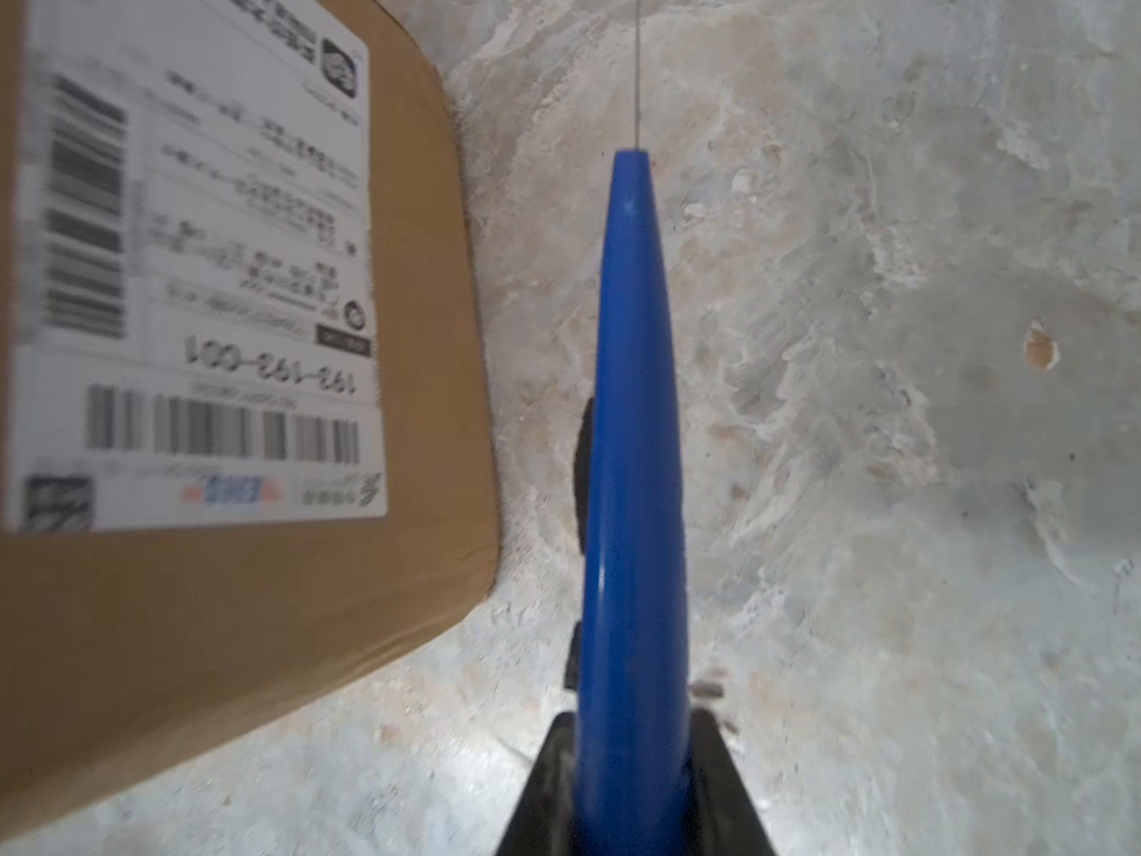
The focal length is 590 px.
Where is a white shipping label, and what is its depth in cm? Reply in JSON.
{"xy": [194, 342], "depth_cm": 11.4}
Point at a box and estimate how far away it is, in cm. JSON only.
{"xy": [66, 622], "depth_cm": 8.9}
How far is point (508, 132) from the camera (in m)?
0.21
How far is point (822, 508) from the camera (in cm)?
17.0
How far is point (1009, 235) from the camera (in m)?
0.16
